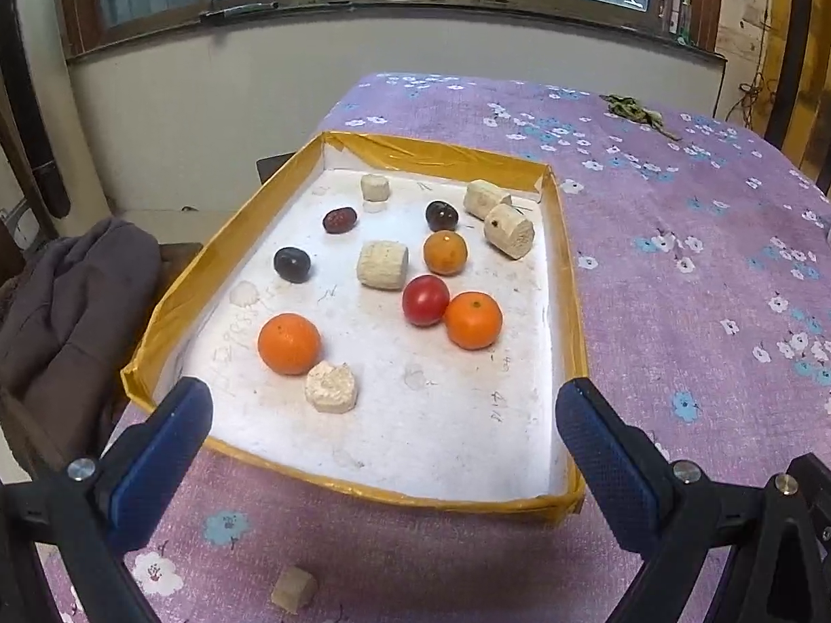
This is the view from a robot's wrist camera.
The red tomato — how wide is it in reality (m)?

0.028 metres

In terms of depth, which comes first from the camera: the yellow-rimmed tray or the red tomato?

The yellow-rimmed tray

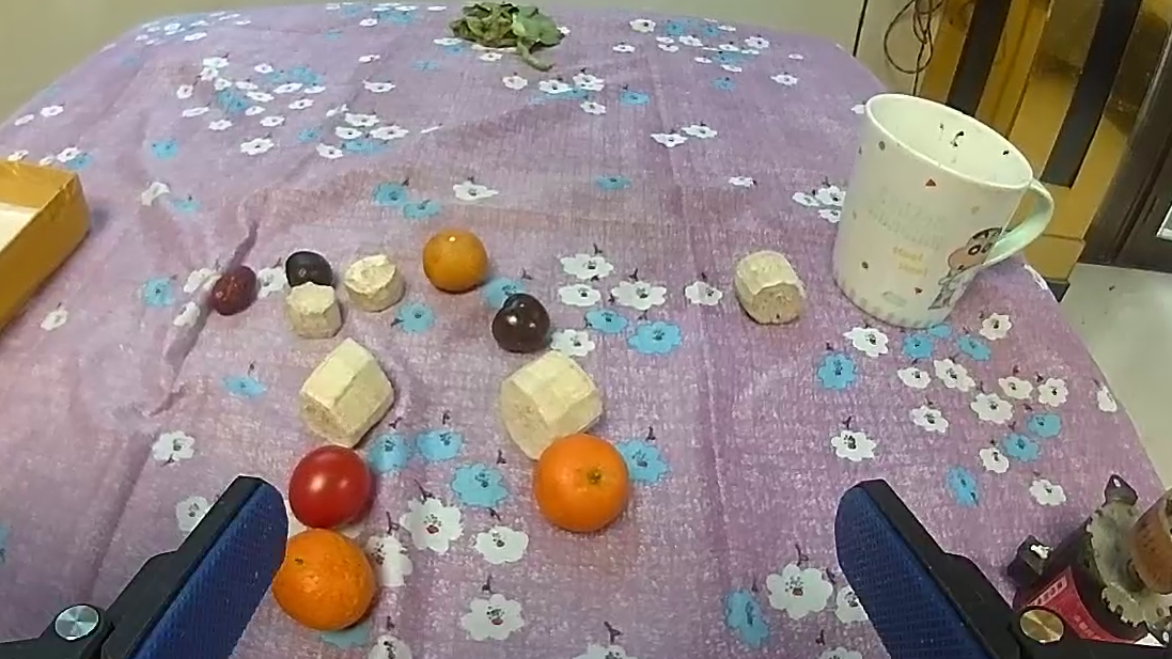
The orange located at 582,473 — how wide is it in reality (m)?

0.033 metres

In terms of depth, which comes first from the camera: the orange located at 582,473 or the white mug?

The orange

